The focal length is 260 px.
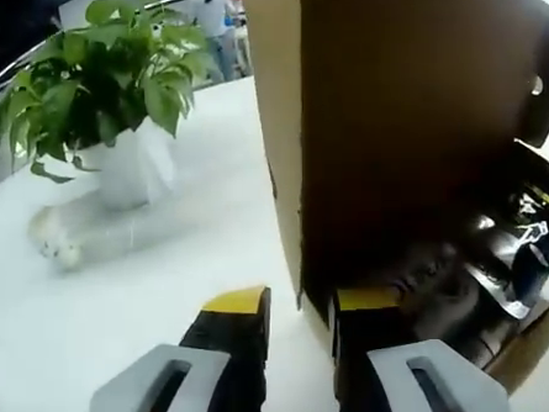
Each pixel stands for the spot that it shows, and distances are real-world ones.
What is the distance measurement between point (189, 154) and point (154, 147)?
0.394ft

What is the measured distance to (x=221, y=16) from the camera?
2.003m

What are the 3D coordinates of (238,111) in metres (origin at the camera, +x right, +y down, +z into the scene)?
(-0.090, -0.228, 0.607)

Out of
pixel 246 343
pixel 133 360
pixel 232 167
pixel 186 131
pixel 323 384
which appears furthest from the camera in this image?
pixel 186 131

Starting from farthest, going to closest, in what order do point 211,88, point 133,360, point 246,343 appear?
point 211,88, point 133,360, point 246,343

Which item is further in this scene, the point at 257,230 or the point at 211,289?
the point at 257,230

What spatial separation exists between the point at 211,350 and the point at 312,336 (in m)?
0.165

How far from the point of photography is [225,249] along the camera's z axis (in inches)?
11.75

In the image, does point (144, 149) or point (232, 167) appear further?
point (232, 167)

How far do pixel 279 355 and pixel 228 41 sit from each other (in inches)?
107.63

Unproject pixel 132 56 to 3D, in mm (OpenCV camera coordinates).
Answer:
(-188, -183, 260)

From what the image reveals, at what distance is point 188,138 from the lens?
541 millimetres

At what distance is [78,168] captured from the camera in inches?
10.48

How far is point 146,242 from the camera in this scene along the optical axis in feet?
1.069

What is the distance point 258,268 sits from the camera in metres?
0.273

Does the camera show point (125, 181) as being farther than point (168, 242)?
Yes

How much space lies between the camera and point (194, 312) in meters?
0.243

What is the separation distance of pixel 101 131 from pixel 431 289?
36.8 centimetres

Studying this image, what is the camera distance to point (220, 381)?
5.5 centimetres

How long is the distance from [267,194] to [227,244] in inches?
3.74

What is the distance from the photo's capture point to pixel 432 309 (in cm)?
14.3

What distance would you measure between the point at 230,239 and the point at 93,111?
0.761 ft

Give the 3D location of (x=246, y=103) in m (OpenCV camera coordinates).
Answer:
(-0.077, -0.266, 0.645)
